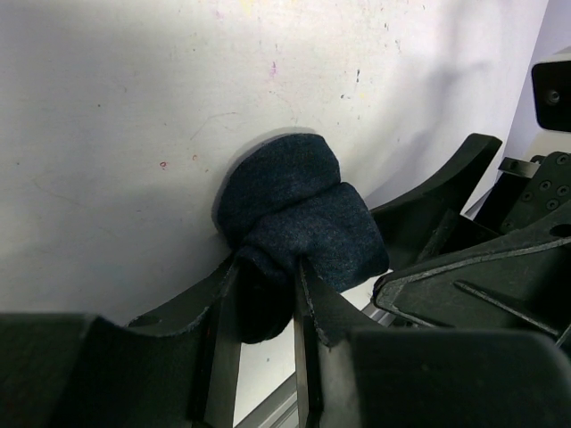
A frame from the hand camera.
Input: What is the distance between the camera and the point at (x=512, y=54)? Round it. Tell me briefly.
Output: The point at (x=512, y=54) is at a depth of 40 cm.
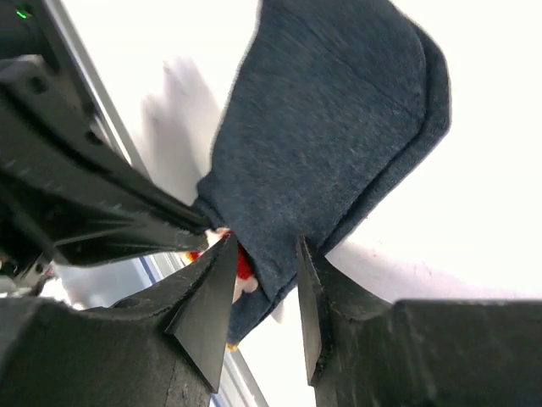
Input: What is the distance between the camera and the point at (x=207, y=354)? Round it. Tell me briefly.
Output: The point at (x=207, y=354) is at a depth of 9 cm.
